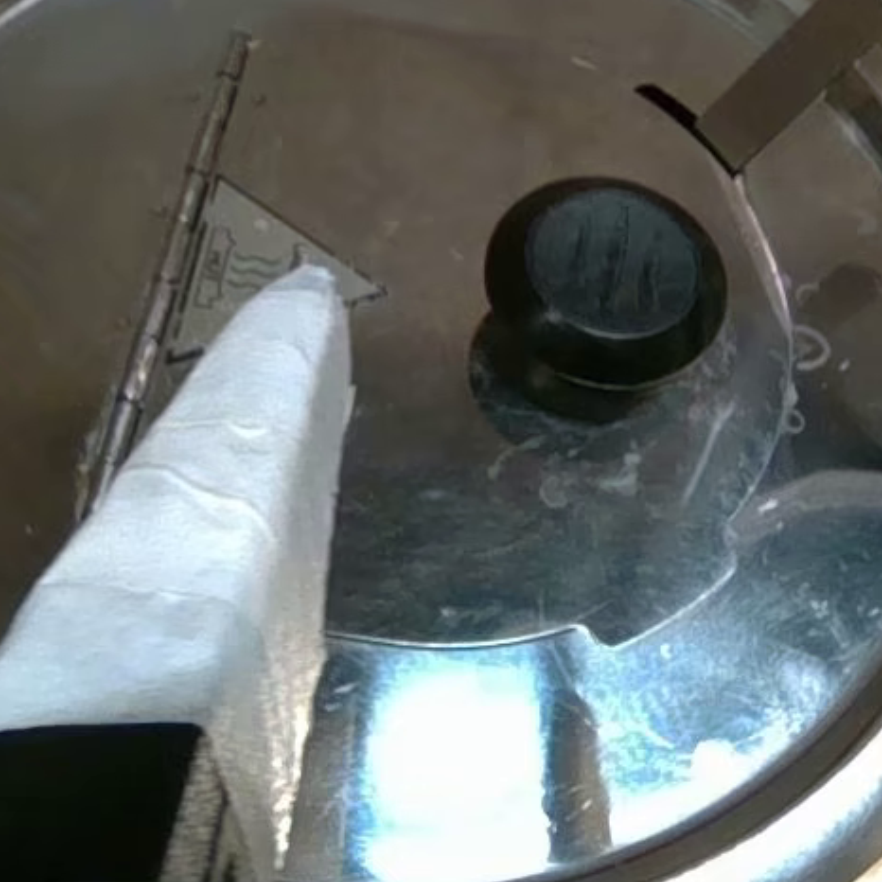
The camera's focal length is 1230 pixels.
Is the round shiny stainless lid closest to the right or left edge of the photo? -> Right.
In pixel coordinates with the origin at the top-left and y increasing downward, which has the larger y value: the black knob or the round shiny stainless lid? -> The round shiny stainless lid.
